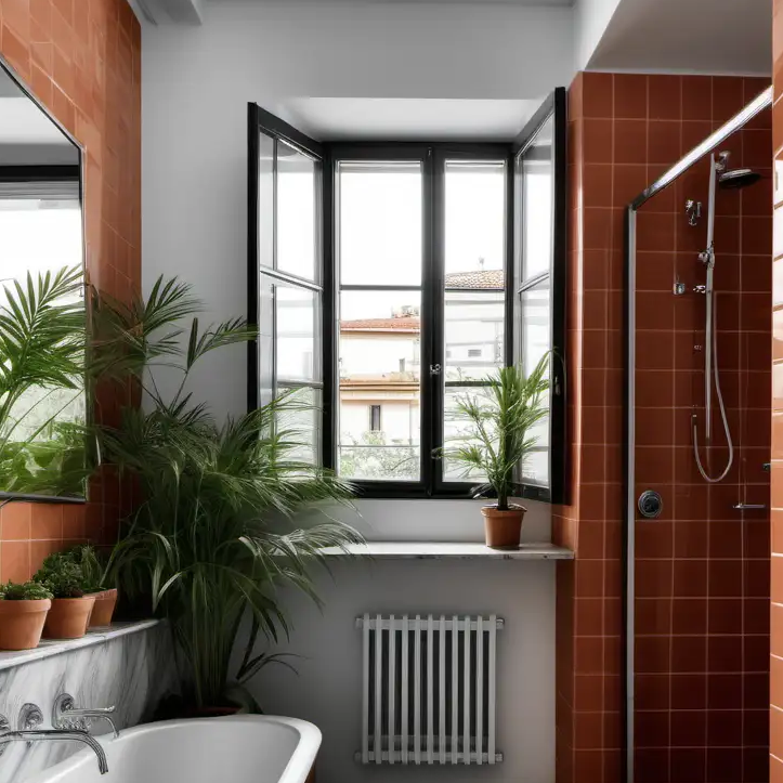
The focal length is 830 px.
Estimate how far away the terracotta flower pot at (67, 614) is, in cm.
201.4
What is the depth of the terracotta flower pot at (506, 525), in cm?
291.0
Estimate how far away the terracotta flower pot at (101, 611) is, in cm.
226.8
